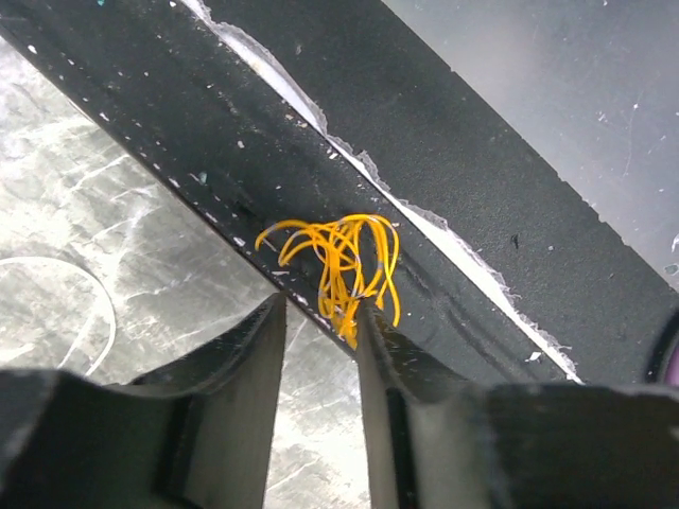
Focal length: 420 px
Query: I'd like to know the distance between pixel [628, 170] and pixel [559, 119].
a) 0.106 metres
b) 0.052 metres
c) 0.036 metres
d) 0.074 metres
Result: c)
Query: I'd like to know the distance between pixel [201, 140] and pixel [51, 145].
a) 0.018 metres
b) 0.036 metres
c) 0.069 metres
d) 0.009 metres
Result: c)
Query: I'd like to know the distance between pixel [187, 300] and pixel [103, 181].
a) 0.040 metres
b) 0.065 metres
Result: b)
